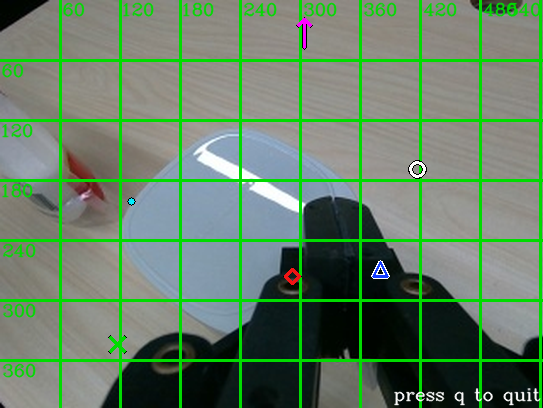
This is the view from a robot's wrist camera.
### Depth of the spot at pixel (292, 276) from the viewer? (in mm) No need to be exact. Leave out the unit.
75

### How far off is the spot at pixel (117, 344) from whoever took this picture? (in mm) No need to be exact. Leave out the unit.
244

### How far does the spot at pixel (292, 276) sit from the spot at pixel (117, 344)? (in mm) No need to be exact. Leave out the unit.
211

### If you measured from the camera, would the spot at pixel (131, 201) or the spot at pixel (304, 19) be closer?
spot at pixel (131, 201)

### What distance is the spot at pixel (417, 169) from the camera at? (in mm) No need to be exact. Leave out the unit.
271

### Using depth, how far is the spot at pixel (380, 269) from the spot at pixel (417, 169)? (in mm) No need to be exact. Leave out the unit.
217

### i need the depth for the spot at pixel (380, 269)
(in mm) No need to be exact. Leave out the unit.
76

